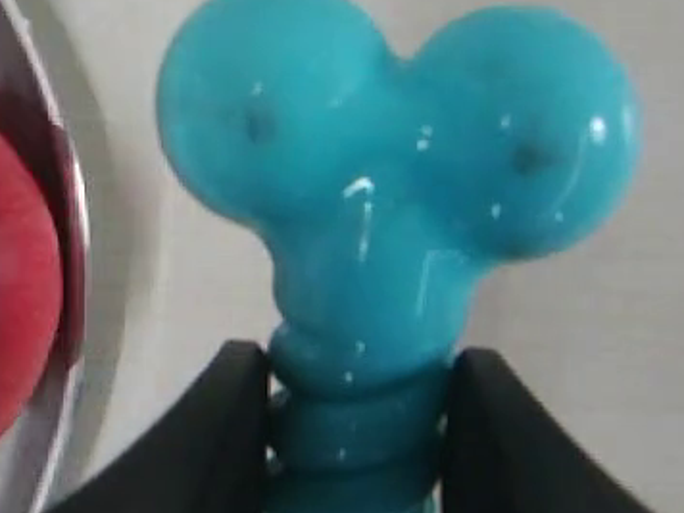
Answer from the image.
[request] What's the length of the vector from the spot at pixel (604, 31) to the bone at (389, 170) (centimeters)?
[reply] 13 centimeters
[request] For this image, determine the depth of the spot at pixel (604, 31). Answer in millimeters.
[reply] 211 millimeters
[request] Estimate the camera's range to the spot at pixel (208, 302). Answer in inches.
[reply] 8 inches
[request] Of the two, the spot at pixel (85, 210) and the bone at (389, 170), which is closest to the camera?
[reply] the bone at (389, 170)
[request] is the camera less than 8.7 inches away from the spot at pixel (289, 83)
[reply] yep
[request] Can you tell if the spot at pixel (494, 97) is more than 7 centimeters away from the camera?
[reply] yep
